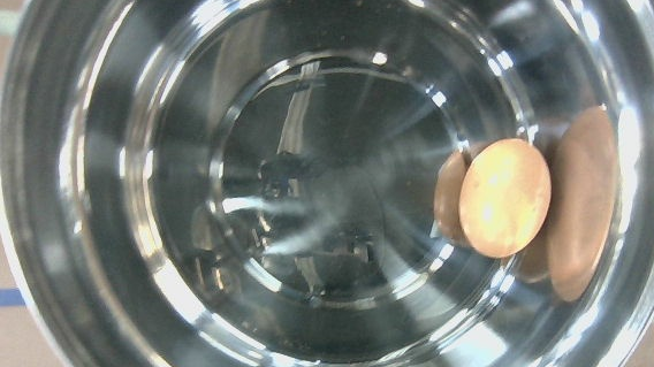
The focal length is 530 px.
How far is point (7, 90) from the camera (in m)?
0.158
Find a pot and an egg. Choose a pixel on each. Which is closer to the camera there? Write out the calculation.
Pot: at (223, 150), depth ≈ 26.8 cm
Egg: at (504, 190), depth ≈ 24.0 cm
Depths: 24.0 < 26.8
Answer: egg
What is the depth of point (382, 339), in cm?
28.5
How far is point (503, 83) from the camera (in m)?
0.264
